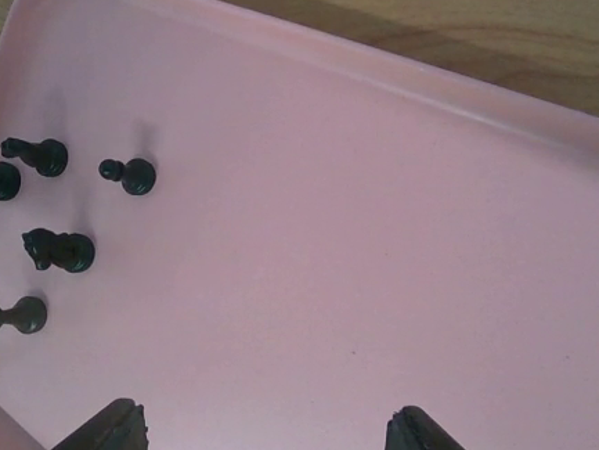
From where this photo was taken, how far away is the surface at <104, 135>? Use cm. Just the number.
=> 23.9
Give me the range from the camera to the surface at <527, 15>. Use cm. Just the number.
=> 17.9
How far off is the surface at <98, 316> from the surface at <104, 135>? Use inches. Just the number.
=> 3.2
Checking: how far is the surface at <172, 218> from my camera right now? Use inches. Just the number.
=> 8.7
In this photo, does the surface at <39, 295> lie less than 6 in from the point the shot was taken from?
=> nope
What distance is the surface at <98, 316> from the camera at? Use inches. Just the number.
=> 9.1
